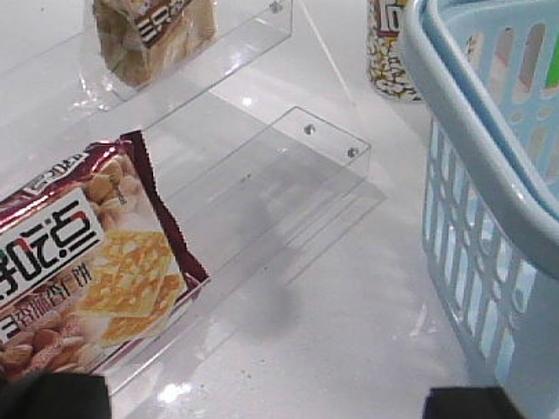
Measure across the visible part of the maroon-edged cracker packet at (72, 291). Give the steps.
Real span ≈ 11.3 cm
Edge pixels: (12, 194), (112, 355)
Span in pixels = √((112 - 12)² + (355 - 194)²) = 190 px
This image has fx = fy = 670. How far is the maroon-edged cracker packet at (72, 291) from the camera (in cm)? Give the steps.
Distance from the camera = focal length × real span / span in pixels = 670 × 11.3 / 190 = 39.8 cm
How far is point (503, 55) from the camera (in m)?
0.403
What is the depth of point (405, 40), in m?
0.343
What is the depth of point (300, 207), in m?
0.521
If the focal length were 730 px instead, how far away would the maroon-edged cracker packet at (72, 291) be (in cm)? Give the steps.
Distance from the camera = focal length × real span / span in pixels = 730 × 11.3 / 190 = 43.4 cm
